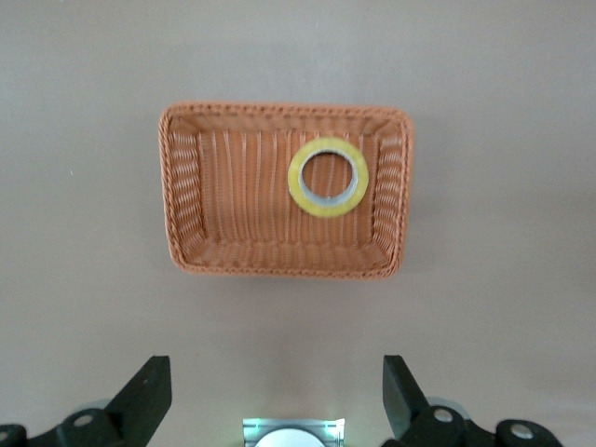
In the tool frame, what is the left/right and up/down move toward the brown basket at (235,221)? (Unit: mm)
left by 95 mm / up by 36 mm

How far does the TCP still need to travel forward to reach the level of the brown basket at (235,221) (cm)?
about 41.2 cm

